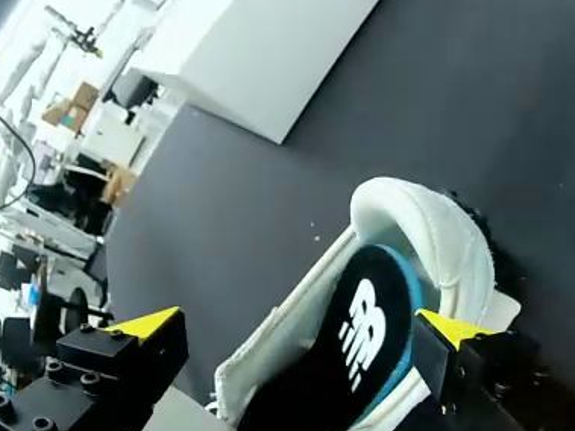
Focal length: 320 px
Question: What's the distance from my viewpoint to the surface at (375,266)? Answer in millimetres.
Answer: 132 mm from the camera.

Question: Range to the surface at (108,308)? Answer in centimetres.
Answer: I'd estimate 172.4 cm.

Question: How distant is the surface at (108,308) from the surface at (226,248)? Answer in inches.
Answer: Roughly 71.5 in.

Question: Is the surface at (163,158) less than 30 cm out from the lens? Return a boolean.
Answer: false

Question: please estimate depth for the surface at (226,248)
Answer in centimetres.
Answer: Its depth is about 34.8 cm.

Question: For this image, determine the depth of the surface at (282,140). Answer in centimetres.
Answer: That's 34.9 cm.

